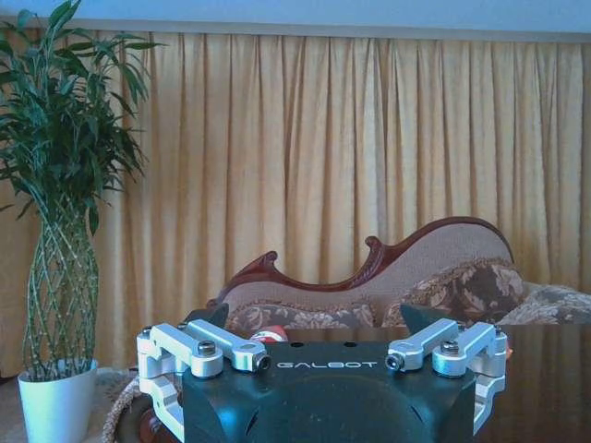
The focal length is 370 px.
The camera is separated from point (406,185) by 8.4 feet.
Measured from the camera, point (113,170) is 6.7 feet away.
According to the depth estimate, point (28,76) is 5.3 feet from the camera.
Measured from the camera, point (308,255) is 8.3 feet away.
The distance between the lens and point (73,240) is 5.8 feet.
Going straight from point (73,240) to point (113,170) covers 1.6 feet.
